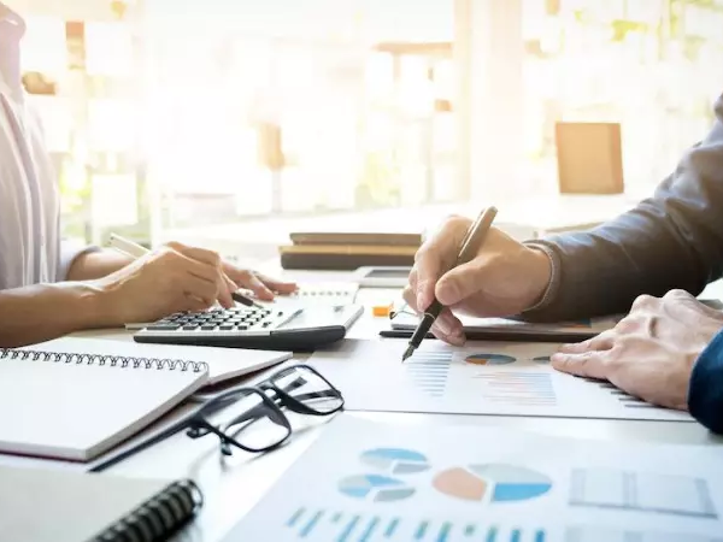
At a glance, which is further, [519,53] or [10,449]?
[519,53]

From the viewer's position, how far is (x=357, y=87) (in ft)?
7.07

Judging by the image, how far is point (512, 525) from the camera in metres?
0.44

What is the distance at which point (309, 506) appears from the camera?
18.5 inches

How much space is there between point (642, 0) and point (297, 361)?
1715mm

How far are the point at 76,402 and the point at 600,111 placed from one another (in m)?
1.85

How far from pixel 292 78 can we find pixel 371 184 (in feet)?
1.12

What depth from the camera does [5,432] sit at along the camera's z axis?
558 millimetres

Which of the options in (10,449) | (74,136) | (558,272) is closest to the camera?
(10,449)

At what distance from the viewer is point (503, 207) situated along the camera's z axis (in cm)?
212

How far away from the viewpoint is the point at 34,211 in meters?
1.38

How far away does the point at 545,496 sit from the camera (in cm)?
48

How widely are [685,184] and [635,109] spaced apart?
1126mm

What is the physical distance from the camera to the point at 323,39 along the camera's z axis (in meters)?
2.14

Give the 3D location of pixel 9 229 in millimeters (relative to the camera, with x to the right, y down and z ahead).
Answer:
(-538, -64, 1258)

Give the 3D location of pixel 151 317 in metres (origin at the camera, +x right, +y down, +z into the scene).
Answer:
(-0.27, 0.06, 1.06)

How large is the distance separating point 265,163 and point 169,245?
982 millimetres

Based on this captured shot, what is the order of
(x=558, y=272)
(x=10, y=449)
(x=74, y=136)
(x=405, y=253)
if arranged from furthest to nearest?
(x=74, y=136) > (x=405, y=253) > (x=558, y=272) > (x=10, y=449)

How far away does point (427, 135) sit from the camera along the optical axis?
7.28ft

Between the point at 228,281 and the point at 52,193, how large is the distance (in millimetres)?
483

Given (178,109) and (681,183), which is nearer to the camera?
(681,183)

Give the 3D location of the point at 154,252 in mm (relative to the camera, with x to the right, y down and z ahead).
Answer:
(-295, -27, 1184)
